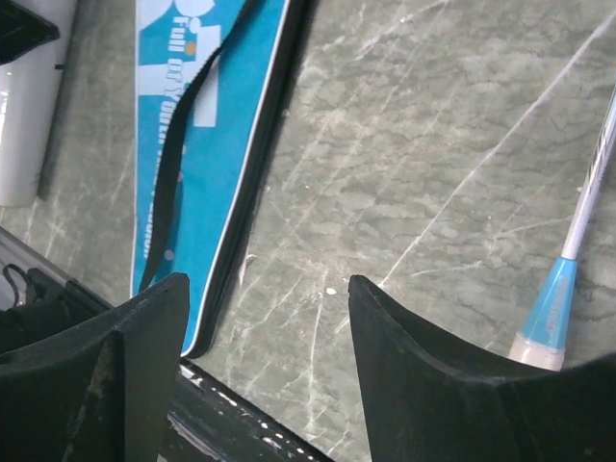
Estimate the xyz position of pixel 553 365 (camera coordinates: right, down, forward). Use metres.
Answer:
(0.132, 0.072, 0.231)

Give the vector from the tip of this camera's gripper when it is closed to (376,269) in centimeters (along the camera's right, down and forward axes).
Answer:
(6.4, 1.0, 15.3)

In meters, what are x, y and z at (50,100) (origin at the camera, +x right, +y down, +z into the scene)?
(-0.304, -0.154, 0.472)

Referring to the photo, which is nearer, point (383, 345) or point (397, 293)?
point (383, 345)

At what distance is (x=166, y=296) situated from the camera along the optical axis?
0.12 m

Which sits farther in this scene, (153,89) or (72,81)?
(72,81)

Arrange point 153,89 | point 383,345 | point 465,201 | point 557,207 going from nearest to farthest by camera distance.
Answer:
point 383,345
point 557,207
point 465,201
point 153,89

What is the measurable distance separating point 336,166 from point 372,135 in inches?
1.39

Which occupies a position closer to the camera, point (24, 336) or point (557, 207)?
point (557, 207)

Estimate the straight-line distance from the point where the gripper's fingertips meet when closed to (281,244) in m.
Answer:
0.19

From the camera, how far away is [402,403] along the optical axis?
8.3 centimetres

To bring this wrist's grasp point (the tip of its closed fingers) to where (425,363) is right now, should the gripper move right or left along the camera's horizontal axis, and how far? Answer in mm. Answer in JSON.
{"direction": "right", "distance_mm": 35}

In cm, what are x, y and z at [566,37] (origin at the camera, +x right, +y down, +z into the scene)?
(13.9, -10.5, 23.2)

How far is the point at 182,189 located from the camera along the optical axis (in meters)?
0.38

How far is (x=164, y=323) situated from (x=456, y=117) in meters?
0.22

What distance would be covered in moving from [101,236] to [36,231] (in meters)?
0.16

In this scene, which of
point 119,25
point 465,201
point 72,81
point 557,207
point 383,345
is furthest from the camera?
point 72,81

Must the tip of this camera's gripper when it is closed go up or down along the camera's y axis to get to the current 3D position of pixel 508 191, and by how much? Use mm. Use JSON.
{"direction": "up", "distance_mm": 42}

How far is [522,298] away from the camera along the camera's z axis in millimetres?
257

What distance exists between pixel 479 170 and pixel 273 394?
0.806 ft

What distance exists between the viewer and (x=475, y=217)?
10.41 inches

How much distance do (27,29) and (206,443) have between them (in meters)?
0.46

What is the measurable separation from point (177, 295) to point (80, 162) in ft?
1.41

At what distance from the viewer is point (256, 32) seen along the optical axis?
31.8cm

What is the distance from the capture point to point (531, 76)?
0.793ft

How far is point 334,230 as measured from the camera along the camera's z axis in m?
0.32

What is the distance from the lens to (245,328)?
0.37 meters
